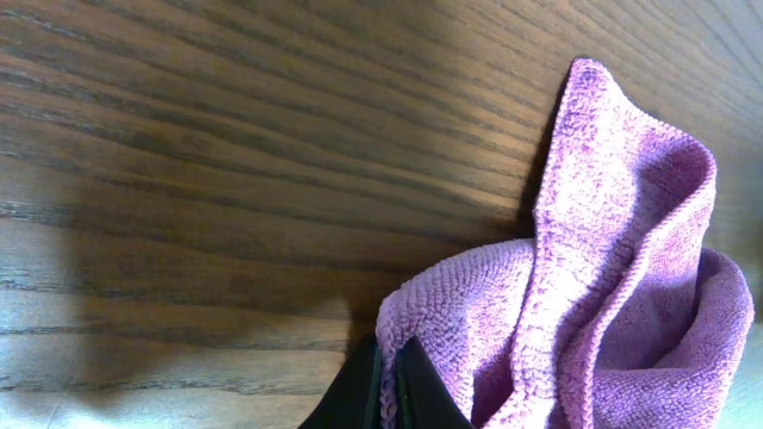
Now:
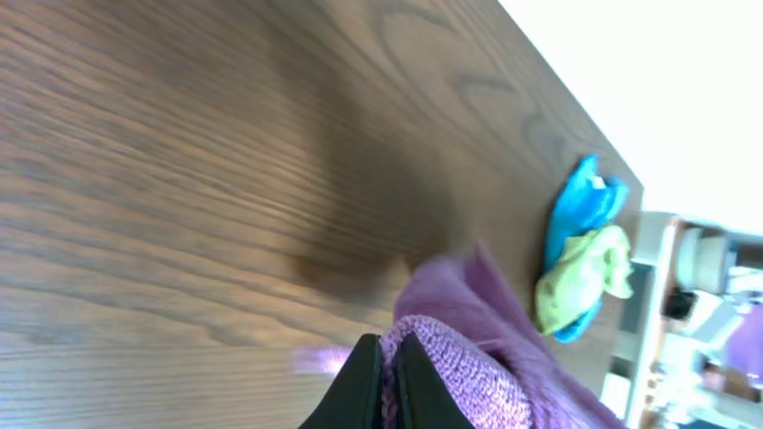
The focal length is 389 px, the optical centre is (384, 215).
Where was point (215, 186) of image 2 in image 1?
[254, 142]
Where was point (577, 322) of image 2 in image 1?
out of view
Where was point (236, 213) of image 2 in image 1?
[311, 201]
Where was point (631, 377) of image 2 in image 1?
out of view
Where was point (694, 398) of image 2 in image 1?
out of view
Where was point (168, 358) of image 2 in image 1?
out of view
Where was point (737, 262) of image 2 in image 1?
out of view
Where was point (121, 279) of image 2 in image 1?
[57, 392]
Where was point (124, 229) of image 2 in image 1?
[38, 274]
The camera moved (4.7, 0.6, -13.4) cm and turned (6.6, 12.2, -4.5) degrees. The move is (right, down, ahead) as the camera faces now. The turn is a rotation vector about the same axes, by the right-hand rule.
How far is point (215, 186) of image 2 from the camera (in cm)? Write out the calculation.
Match in image 1: (254, 142)
Lens distortion: small
With the camera's turn undone = (254, 142) rotated by (-6.6, -12.2, 4.5) degrees = (162, 169)
Parallax in x = 162 - 215 = -53 px
Pixels from centre = 162 - 384 = -222 px
Depth = (focal length * move right - pixels from centre * move ahead) / parallax = (389 * 4.7 - (-222) * (-13.4)) / (-53) = (1828.3 - 2974.8) / (-53) = -1146.5 / (-53) = 21.6 cm
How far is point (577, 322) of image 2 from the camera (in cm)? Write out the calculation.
Match in image 1: out of view, so can't triangulate
Depth: about 58.2 cm
